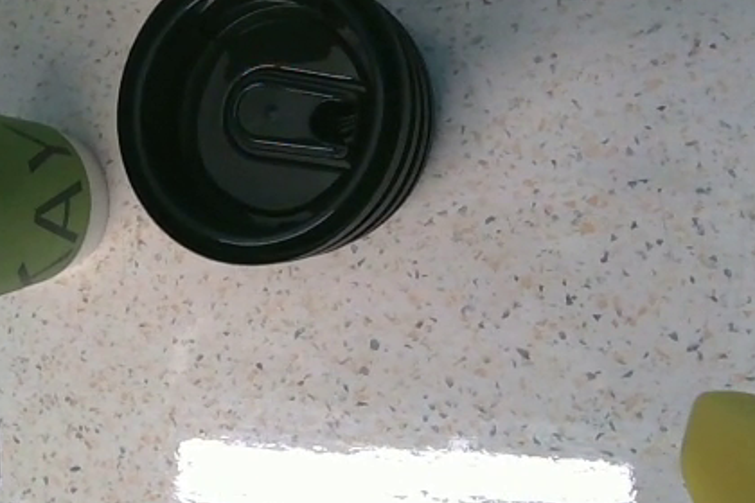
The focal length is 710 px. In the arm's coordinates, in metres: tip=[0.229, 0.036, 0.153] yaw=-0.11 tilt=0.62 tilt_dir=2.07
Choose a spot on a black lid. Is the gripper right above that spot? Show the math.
Black lid: at (274, 114)
Going straight down, the gripper lands at: (503, 289)
Gap right in the image ≈ -0.060 m
Gap up in the image ≈ 0.056 m
Image right, in the arm's axes = (cos(yaw), sin(yaw)) = (cos(-0.11), sin(-0.11)) = (0.994, -0.110)
Image up, in the arm's axes = (-sin(yaw), cos(yaw)) = (0.110, 0.994)
Move = gap right × image right + gap up × image up = -0.060 × (0.994, -0.110) + 0.056 × (0.110, 0.994) = (-0.053, 0.062) m
New position = tip + move = (0.229, 0.036) + (-0.053, 0.062) = (0.176, 0.098) m
Length of the move = √((-0.053)² + 0.062²) = 0.082 m
Lined up (within 0.02 m)? 0.082 ≥ 0.02, so no
